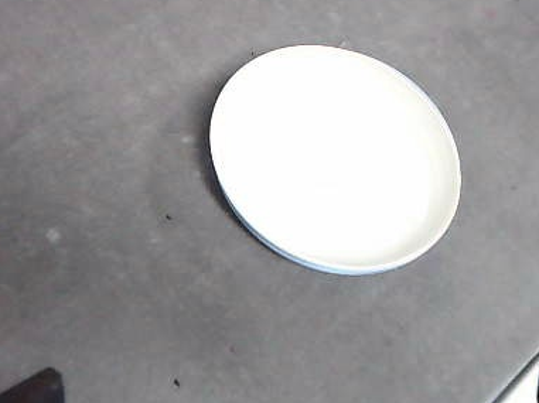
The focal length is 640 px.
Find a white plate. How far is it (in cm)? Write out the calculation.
Location: (335, 156)
Endpoints: (217, 101), (452, 219)
Size in pixels = sqrt((452 - 217)^2 + (219 - 101)^2) = 263 px
Real size: about 20.2 cm
Distance from the camera = focal length * real size / size in pixels = 640 * 20.2 / 263 = 49.2 cm
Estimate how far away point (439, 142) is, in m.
0.53
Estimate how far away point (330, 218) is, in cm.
49.5
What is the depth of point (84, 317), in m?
0.44
